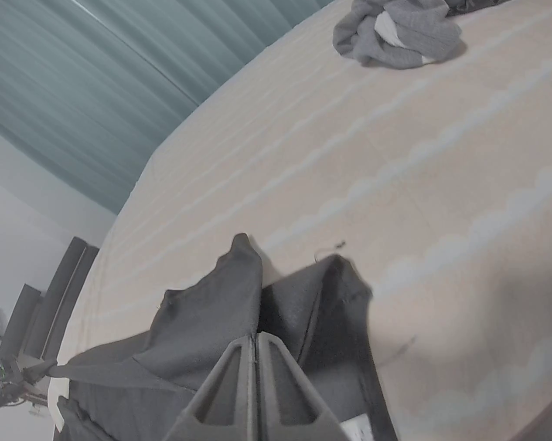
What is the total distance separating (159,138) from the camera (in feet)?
5.153

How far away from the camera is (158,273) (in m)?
0.321

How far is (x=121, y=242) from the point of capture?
24.23 inches

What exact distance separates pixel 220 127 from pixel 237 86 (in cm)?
33.4

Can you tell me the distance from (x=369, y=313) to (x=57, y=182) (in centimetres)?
278.9

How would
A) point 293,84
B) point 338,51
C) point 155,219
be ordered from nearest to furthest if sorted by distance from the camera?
point 338,51 < point 293,84 < point 155,219

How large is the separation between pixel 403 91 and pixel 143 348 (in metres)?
0.413

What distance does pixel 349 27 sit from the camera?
0.294m

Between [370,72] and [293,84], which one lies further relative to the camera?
[293,84]

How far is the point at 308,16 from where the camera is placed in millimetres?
1045

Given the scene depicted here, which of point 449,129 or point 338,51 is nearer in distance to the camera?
point 449,129

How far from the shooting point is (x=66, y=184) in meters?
1.752

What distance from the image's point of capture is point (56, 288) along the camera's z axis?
1393 millimetres

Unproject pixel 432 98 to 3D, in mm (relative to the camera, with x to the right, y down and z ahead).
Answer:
(149, -112, 174)

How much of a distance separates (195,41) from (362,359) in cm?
161.4

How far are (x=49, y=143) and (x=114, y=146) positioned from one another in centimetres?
74.2

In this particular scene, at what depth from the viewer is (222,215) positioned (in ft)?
0.956

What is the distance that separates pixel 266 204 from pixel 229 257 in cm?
7.1

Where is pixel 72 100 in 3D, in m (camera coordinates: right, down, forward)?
(-1.585, -0.970, 1.221)

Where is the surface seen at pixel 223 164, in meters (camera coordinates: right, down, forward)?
(-0.093, -0.102, 0.391)

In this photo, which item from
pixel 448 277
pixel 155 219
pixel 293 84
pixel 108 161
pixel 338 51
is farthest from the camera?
pixel 108 161

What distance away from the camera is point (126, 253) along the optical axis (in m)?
0.508

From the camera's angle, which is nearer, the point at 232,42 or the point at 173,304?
the point at 173,304
